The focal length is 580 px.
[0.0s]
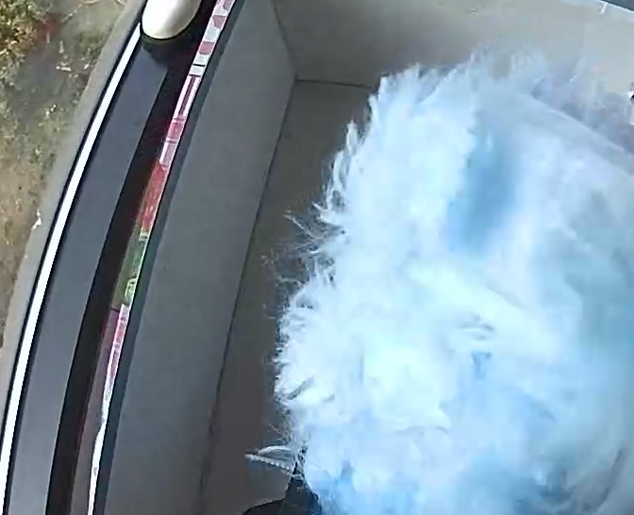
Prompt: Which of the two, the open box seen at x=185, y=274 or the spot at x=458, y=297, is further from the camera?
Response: The open box seen at x=185, y=274

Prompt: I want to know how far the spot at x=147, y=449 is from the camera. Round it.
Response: Approx. 19 centimeters

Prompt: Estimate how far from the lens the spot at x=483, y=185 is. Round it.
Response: Approx. 6 centimeters

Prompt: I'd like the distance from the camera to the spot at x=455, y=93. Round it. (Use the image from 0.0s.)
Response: Approx. 7 centimeters

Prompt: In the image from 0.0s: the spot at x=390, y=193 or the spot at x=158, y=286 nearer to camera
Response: The spot at x=390, y=193

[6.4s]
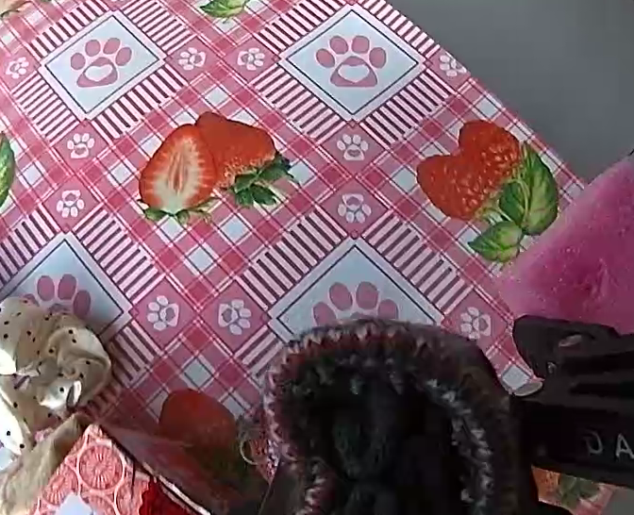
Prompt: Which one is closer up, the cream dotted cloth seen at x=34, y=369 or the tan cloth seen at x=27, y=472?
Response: The tan cloth

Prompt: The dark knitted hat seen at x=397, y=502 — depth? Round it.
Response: Approx. 8 centimeters

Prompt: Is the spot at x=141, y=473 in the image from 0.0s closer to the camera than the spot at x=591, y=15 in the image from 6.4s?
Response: Yep

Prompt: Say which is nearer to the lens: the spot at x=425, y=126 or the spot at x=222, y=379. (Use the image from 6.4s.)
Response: The spot at x=222, y=379

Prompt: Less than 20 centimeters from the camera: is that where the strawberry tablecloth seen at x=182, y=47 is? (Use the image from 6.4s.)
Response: Nope

